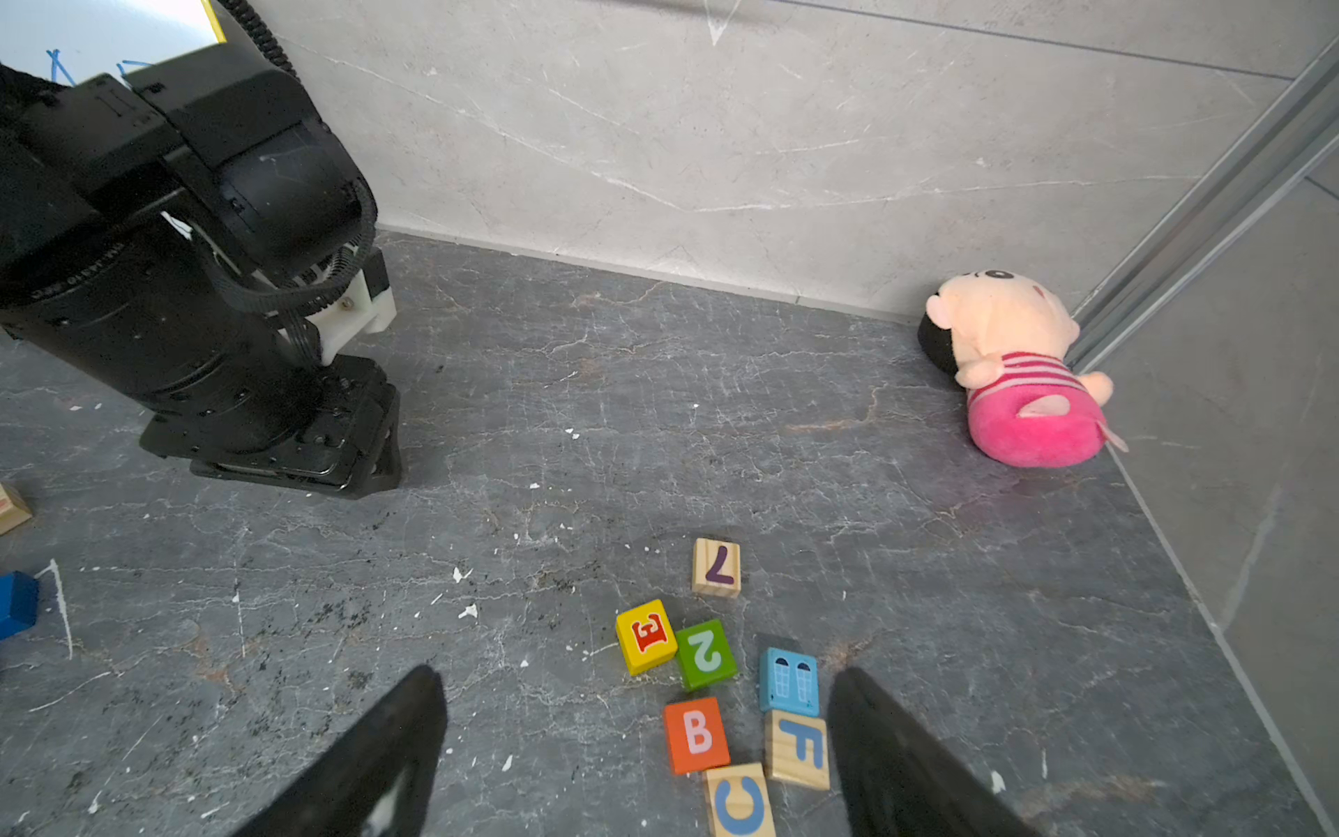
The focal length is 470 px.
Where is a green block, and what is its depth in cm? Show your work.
Location: (708, 667)
Edges: (679, 662), (728, 646)
Span in pixels = √((728 − 679)² + (662 − 646)²) = 52 px
Real span ≈ 3.1 cm
Distance from the camera = focal length × real span ÷ span in pixels = 470 × 3.1 ÷ 52 = 28.0 cm
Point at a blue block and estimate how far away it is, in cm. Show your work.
Location: (788, 675)
Edges: (759, 679), (818, 685)
Span in pixels = √((818 − 759)² + (685 − 679)²) = 59 px
Real span ≈ 3.3 cm
Distance from the camera = focal length × real span ÷ span in pixels = 470 × 3.3 ÷ 59 = 26.3 cm
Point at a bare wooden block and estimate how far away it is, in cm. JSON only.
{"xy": [718, 573], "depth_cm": 30.5}
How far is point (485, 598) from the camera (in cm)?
29.7
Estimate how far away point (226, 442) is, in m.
0.220
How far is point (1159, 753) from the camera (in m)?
0.279
